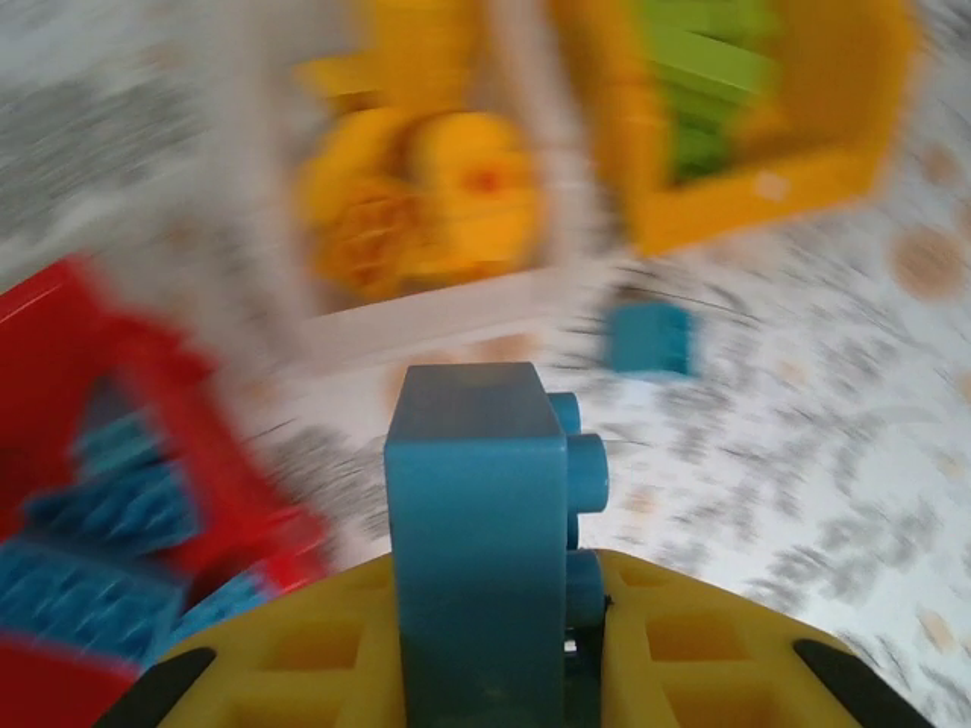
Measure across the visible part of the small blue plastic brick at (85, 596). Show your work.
Real span ~ 3.3 cm
Edge pixels: (73, 647), (96, 555)
Apparent span = sqrt((96 - 73)**2 + (647 - 555)**2) = 95 px
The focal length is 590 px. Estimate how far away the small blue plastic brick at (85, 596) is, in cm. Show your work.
Depth = focal length * real span / apparent span = 590 * 3.3 / 95 = 20.5 cm
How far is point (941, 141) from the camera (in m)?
0.31
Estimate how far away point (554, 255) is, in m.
0.24
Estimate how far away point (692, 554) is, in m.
0.27
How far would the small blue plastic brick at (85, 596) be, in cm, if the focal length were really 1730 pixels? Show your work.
Depth = focal length * real span / apparent span = 1730 * 3.3 / 95 = 60.1 cm
